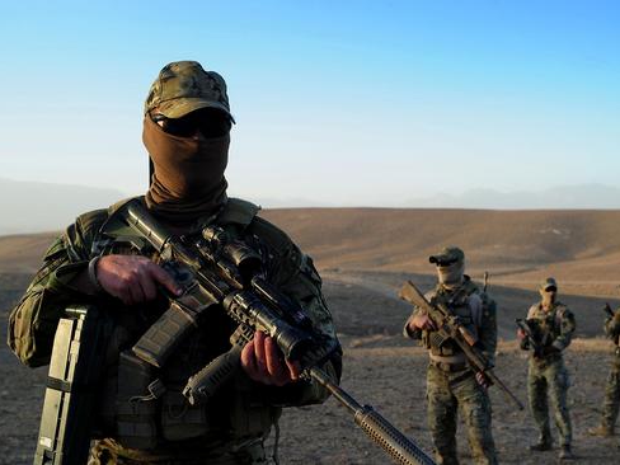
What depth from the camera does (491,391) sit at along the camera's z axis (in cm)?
1139

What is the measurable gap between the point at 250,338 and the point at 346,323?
56.6 ft

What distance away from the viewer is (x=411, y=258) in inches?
2077

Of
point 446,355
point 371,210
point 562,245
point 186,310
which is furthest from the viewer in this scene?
point 371,210

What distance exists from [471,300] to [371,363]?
23.7 feet

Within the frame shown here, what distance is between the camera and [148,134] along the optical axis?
269cm

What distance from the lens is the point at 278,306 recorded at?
227 cm

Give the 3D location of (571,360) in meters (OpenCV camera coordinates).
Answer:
(5.03, 2.46, 14.13)

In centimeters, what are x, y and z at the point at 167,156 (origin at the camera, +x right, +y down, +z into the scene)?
(-50, -27, 261)

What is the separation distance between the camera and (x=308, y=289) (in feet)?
8.56

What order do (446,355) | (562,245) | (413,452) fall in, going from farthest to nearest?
(562,245), (446,355), (413,452)

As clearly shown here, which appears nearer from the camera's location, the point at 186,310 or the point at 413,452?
the point at 413,452

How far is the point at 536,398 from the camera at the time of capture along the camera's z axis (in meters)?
8.63

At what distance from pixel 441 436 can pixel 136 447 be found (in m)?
4.93

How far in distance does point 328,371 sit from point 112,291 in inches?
28.2

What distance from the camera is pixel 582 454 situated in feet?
27.3

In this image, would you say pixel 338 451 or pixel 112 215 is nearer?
pixel 112 215

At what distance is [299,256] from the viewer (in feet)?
8.78

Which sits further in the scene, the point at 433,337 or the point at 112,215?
the point at 433,337

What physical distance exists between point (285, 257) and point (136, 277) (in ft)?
1.82

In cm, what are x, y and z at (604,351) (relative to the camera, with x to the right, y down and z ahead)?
(607, 245, 1514)

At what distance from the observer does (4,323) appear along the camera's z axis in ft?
55.6

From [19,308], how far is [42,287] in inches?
4.7
